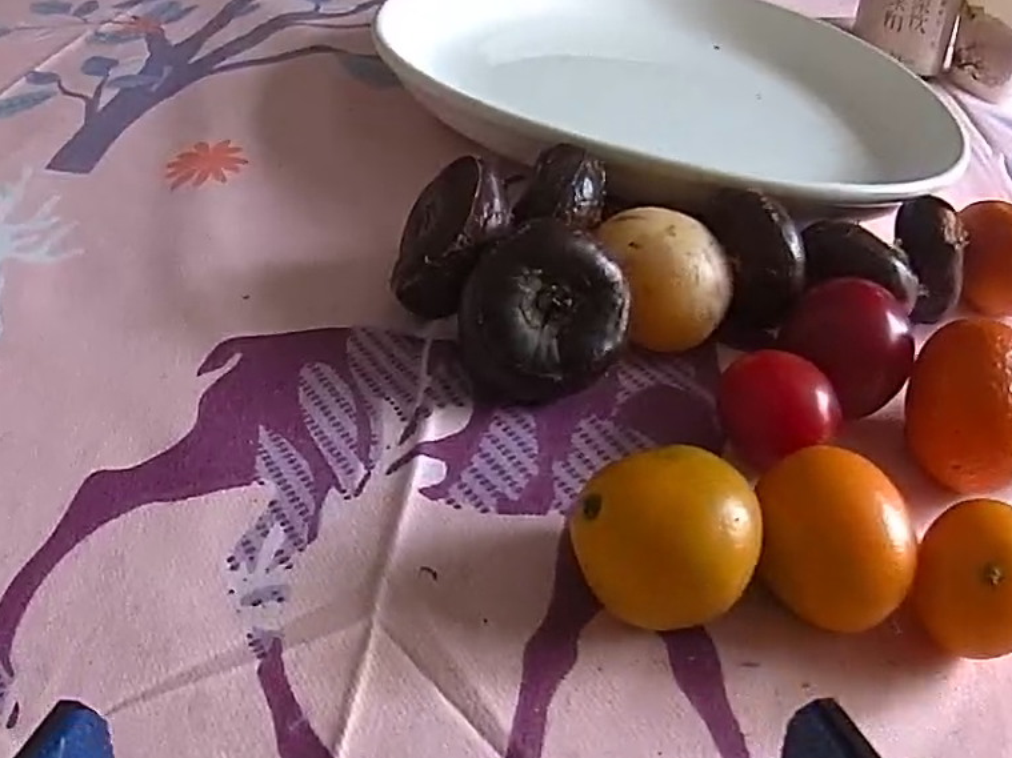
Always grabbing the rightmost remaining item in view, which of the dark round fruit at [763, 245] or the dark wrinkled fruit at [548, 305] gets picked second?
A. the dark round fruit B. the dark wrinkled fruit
B
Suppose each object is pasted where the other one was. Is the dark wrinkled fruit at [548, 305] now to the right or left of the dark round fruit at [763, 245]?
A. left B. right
B
